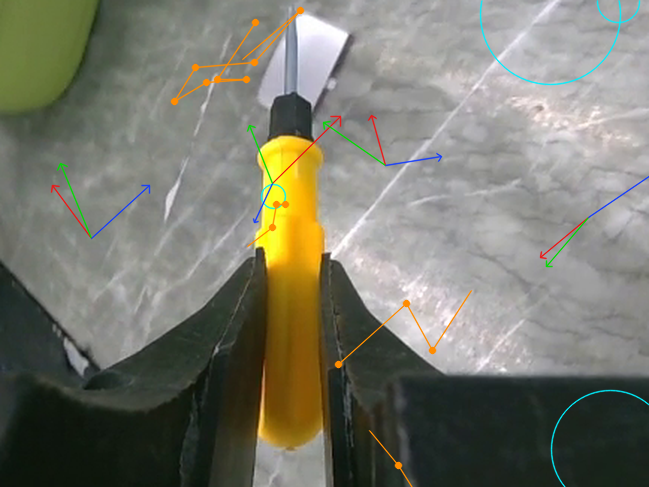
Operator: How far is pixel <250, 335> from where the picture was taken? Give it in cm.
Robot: 10.5
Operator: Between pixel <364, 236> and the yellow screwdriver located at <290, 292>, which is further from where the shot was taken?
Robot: pixel <364, 236>
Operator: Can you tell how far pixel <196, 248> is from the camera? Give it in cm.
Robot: 31.4
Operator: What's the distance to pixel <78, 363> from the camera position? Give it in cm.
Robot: 37.0
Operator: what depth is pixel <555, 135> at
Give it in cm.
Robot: 20.9
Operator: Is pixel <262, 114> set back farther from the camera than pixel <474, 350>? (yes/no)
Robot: Yes.
